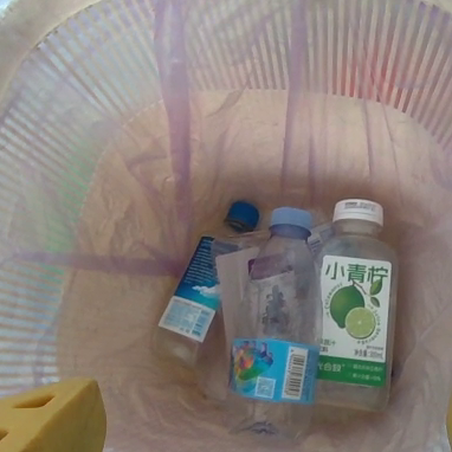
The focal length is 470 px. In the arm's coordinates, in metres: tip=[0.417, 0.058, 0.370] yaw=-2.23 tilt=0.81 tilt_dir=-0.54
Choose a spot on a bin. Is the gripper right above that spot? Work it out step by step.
Bin: at (1, 186)
Going straight down, the gripper lands at: (321, 397)
Offset right in the picture ≈ -0.146 m
Offset up in the picture ≈ 0.099 m
Picture right, in the arm's axes = (cos(yaw), sin(yaw)) = (cos(-2.23), sin(-2.23)) = (-0.612, -0.790)
Picture up, in the arm's axes = (-sin(yaw), cos(yaw)) = (0.790, -0.612)
Move = offset right × picture right + offset up × picture up = -0.146 × (-0.612, -0.790) + 0.099 × (0.790, -0.612) = (0.168, 0.055) m
Goal = tip + move = (0.417, 0.058) + (0.168, 0.055) = (0.585, 0.113) m
Distance to move = √(0.168² + 0.055²) = 0.177 m
Lined up (within 0.02 m)? 0.177 ≥ 0.02, so no
